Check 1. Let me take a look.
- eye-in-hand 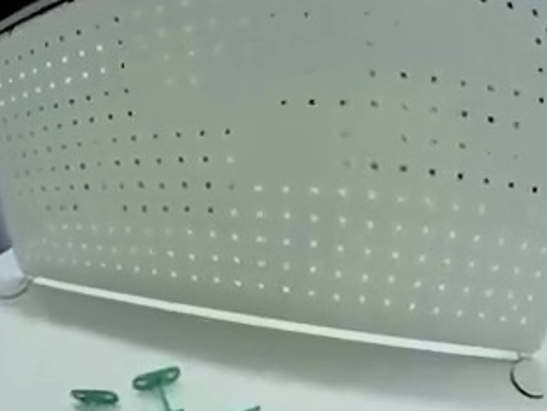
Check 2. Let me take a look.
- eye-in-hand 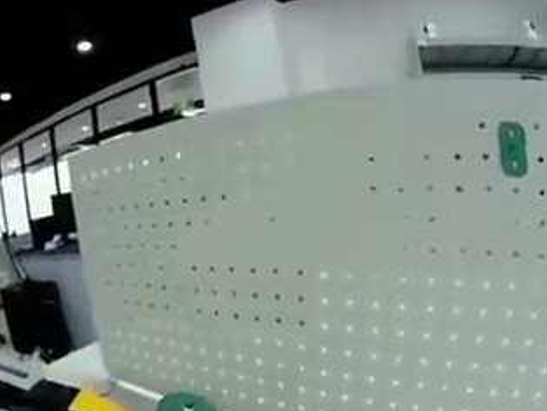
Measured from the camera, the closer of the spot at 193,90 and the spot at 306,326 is the spot at 306,326.
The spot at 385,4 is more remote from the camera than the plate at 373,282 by 217.3 centimetres.
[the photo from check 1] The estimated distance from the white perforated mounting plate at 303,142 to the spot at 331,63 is 7.3 centimetres.
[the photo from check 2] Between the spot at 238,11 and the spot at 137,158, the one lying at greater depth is the spot at 238,11.
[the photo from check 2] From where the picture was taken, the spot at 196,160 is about 39.1 centimetres away.
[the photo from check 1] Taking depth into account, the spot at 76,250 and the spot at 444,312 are 43.8 centimetres apart.
